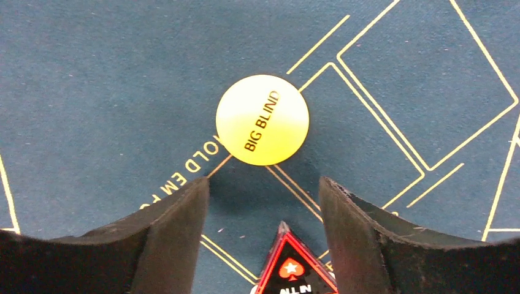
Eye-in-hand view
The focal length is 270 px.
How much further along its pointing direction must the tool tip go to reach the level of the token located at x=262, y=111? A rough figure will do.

3 cm

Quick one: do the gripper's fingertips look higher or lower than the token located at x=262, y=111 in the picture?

lower

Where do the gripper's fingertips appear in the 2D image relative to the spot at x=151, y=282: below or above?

above

